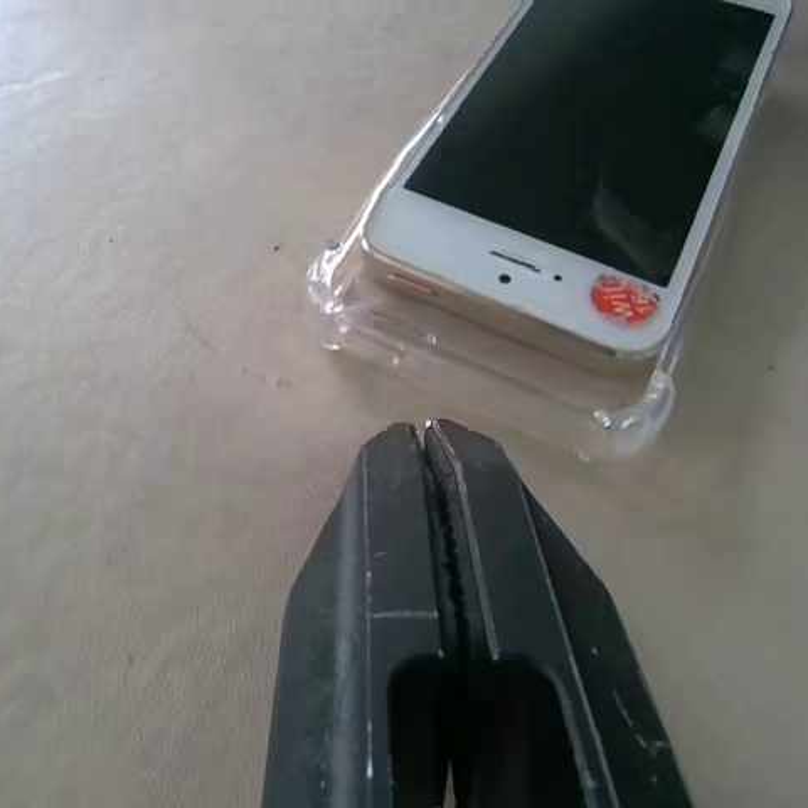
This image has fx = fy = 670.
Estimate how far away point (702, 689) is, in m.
0.084
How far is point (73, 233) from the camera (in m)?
0.125
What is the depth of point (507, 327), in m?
0.111
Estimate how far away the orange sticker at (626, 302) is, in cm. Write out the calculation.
Actual size: about 1.0 cm
Endpoints: (591, 290), (653, 312)
Size in pixels = sqrt((653 - 591)^2 + (312 - 290)^2) = 66 px
Distance = focal length * actual size / size in pixels = 670 * 1.0 / 66 = 10.2 cm
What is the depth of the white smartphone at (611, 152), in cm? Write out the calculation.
Actual size: about 5.5 cm
Endpoints: (455, 96), (723, 193)
Size in pixels = sqrt((723 - 455)^2 + (193 - 96)^2) = 285 px
Distance = focal length * actual size / size in pixels = 670 * 5.5 / 285 = 12.9 cm
